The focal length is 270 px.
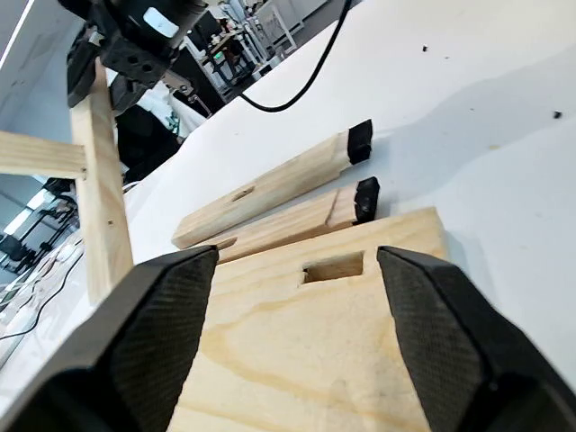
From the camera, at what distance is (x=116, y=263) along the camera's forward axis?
0.655ft

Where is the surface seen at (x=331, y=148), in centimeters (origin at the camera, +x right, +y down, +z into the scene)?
(3.2, -7.3, 23.1)

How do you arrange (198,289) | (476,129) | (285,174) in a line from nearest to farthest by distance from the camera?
(198,289), (476,129), (285,174)

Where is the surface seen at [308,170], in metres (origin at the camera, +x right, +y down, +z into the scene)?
(0.013, -0.056, 0.236)

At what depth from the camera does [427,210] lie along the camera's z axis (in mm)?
136

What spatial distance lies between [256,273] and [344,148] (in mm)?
125

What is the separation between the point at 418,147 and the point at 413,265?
15.7 cm

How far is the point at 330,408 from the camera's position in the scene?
106mm

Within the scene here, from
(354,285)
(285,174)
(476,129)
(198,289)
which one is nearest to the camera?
(198,289)

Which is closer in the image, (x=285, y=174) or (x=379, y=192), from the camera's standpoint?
(x=379, y=192)

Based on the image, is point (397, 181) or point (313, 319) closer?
point (313, 319)

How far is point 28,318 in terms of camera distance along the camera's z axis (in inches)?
23.99

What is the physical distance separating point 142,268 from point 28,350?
654 mm

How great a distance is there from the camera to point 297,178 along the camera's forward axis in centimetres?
24.1

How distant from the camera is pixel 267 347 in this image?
0.454ft

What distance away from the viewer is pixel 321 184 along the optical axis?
23.8 cm

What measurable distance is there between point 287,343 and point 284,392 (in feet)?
0.07

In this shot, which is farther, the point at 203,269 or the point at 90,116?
the point at 90,116

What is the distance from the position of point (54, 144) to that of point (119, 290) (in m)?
0.22

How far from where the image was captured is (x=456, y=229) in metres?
0.14

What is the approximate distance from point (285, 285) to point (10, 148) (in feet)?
0.72

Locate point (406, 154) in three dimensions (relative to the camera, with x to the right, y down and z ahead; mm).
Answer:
(83, -60, 201)

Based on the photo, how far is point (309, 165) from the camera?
0.782 feet
